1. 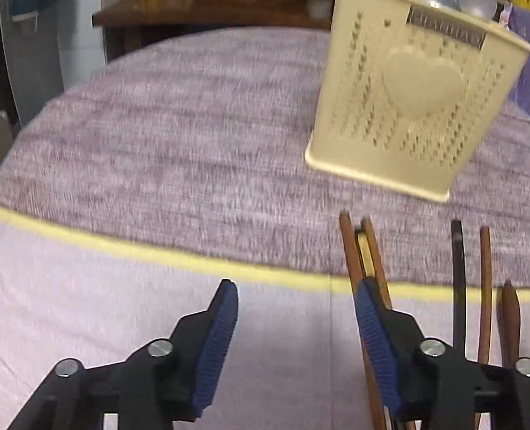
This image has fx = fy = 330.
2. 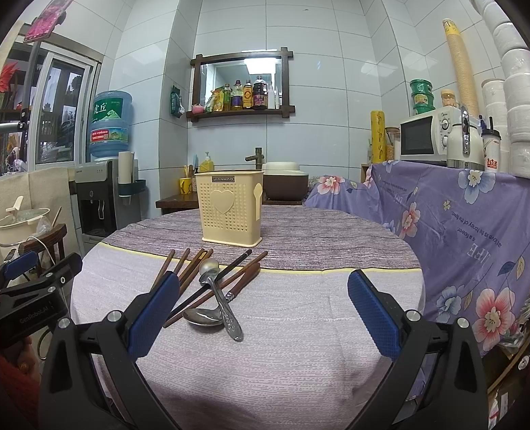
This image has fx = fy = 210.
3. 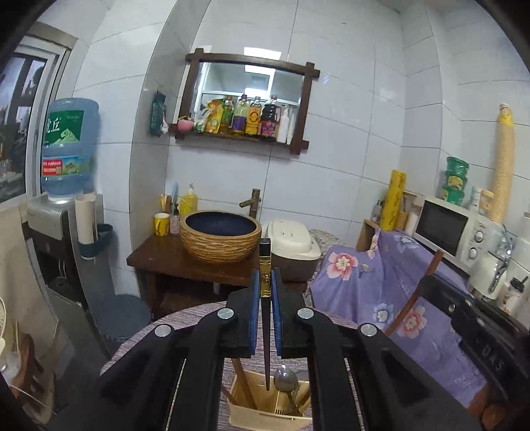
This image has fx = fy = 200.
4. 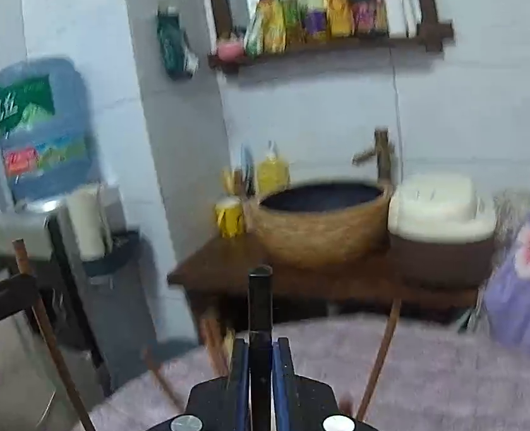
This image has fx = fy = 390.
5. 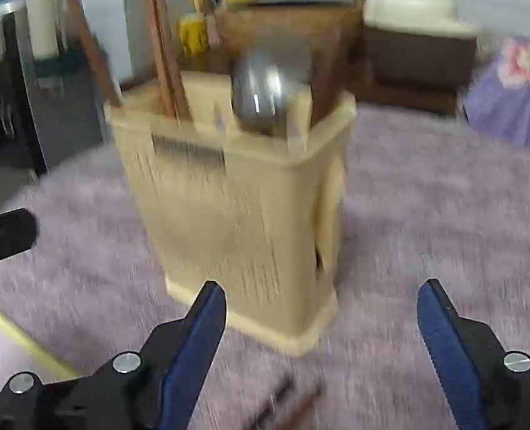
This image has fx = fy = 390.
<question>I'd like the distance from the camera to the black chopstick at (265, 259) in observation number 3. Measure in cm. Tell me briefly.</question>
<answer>Depth: 11.8cm.</answer>
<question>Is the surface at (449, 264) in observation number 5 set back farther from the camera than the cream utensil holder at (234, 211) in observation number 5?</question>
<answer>Yes</answer>
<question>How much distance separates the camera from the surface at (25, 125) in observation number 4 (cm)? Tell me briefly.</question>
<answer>85.9cm or so.</answer>
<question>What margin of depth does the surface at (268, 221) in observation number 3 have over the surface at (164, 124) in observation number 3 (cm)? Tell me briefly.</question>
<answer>My estimate is 44.7cm.</answer>
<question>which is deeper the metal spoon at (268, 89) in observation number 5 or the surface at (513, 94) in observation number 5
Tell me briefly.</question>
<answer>It would be the surface at (513, 94) in observation number 5.</answer>
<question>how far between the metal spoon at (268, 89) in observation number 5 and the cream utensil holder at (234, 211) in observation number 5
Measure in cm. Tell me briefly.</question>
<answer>7.3cm</answer>
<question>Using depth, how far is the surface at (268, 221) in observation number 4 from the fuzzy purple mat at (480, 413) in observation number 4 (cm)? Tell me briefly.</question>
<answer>Roughly 62.9cm in a straight line.</answer>
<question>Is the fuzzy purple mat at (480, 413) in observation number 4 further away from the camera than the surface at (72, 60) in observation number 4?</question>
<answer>No</answer>
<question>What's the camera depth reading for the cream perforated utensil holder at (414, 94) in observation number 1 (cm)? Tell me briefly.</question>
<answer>19.8cm, roughly.</answer>
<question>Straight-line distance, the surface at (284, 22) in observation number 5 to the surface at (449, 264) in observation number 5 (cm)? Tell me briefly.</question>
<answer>Roughly 61.9cm.</answer>
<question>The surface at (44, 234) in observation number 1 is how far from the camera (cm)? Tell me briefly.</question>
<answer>Roughly 20.0cm.</answer>
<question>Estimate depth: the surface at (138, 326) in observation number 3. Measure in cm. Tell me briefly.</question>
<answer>66.3cm, roughly.</answer>
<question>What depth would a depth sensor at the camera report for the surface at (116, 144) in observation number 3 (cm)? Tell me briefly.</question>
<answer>About 63.4cm.</answer>
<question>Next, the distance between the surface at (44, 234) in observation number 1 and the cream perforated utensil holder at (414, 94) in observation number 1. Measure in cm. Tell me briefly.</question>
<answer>28.0cm or so.</answer>
